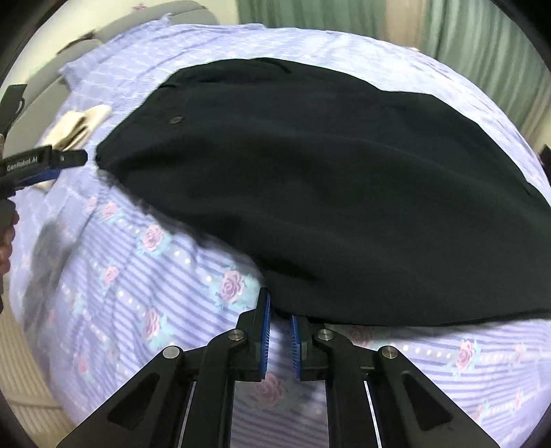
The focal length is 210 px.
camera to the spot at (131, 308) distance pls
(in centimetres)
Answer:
11.7 centimetres
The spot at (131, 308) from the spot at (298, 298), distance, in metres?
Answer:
0.116 metres
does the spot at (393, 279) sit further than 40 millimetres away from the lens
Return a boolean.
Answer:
true
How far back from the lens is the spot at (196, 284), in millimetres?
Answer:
121 millimetres
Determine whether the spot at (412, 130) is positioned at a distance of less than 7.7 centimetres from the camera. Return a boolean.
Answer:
false
